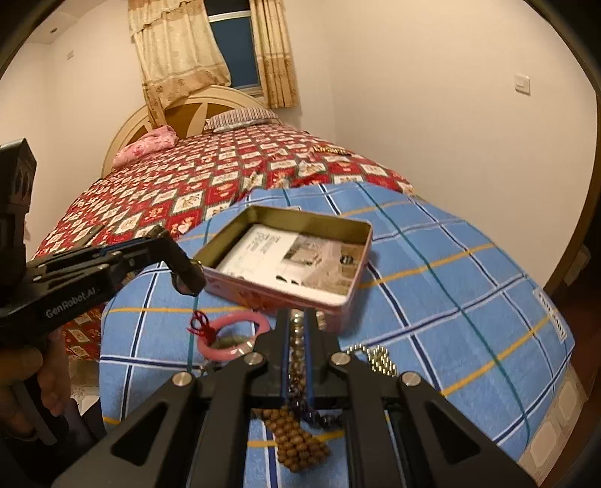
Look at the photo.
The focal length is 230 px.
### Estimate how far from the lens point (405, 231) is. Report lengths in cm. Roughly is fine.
33

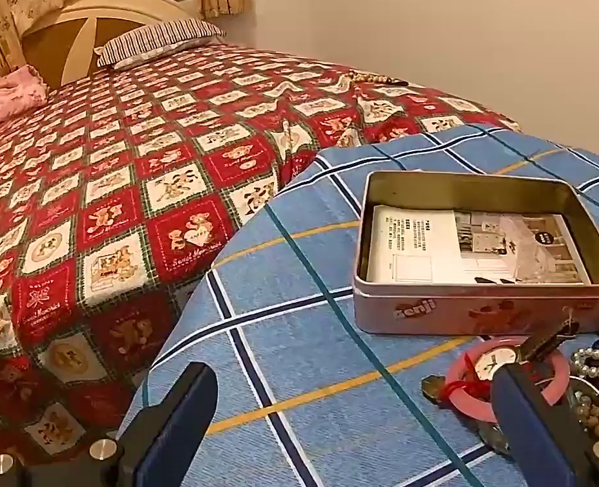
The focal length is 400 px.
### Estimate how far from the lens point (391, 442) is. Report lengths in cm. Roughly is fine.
20

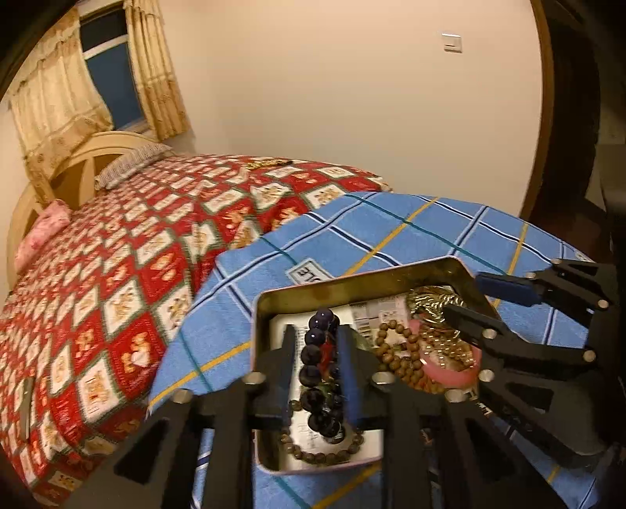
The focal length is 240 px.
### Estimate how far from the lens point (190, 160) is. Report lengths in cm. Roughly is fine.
102

